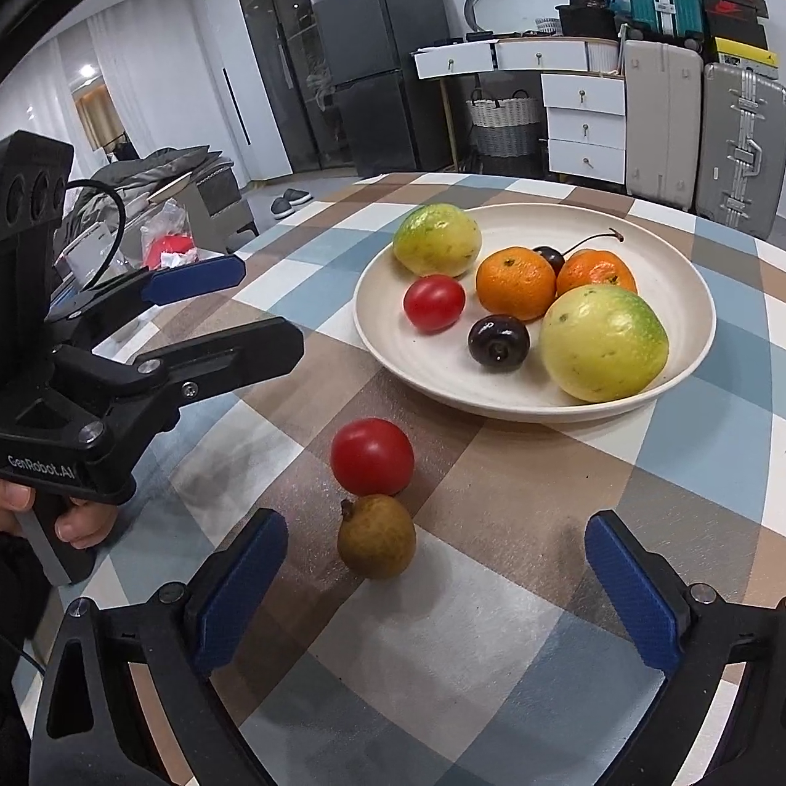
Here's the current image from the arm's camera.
* **est. distance the loose red tomato seen at (371,456) to the small brown longan-like fruit seen at (377,536) (meters):** 0.03
